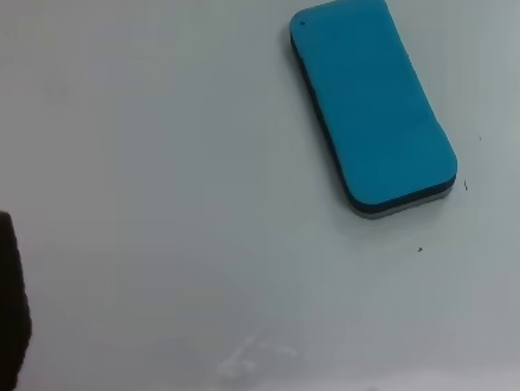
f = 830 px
Query: Ignore everything else; how wide is the eraser? Reply in plain English.
Result: I'd say 5.0 centimetres.
